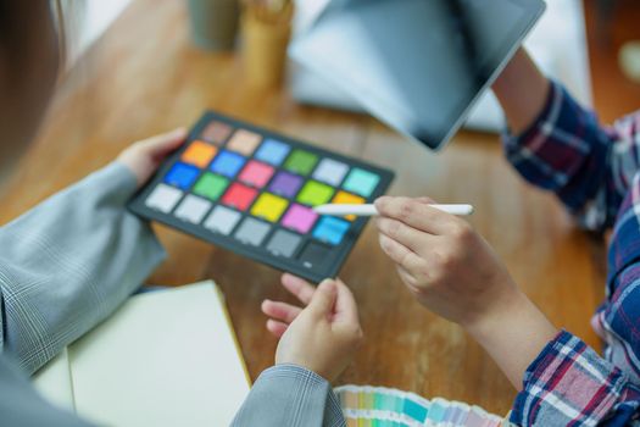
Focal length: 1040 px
- Which object, the stylus pen or the pencil holder cup at (265, 46), has more distance to the camera?
- That would be the pencil holder cup.
- Looking at this picture, how long is the pencil holder cup at (265, 46) (mm)? A rough figure will do.
- Around 87 mm long.
- wondering how long the stylus pen is
(in mm) A rough figure will do.
- Roughly 162 mm.
- open gripper how much for the stylus pen (mm)? A rough figure will do.
- That'd be about 9 mm.
